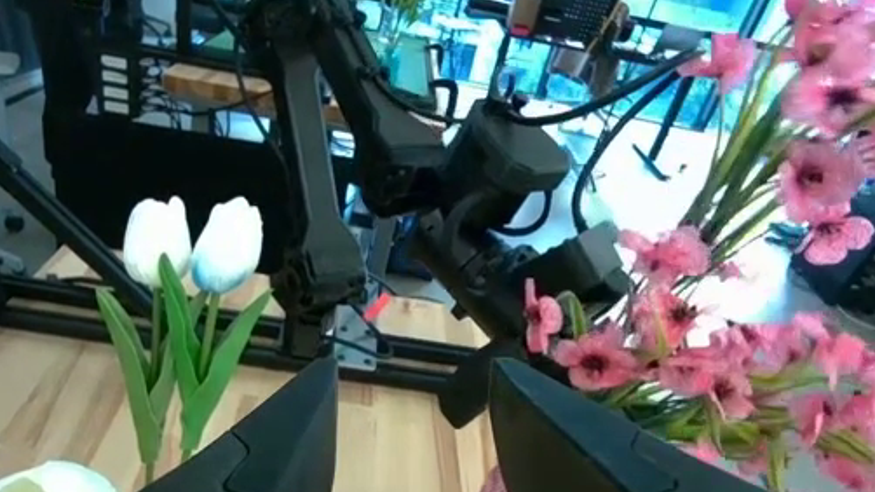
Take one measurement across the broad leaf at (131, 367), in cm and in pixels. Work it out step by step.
Physical span ≈ 9.7 cm
Edge pixels: (111, 293), (156, 460)
Apparent span = √((156 − 111)² + (460 − 293)²) = 173 px
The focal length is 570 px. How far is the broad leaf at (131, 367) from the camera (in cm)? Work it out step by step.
Depth = focal length × physical span ÷ apparent span = 570 × 9.7 ÷ 173 = 32.0 cm
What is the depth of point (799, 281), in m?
3.024
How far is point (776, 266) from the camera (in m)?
3.150
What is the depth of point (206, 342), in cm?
31.3
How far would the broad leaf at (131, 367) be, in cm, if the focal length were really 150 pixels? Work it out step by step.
Depth = focal length × physical span ÷ apparent span = 150 × 9.7 ÷ 173 = 8.4 cm
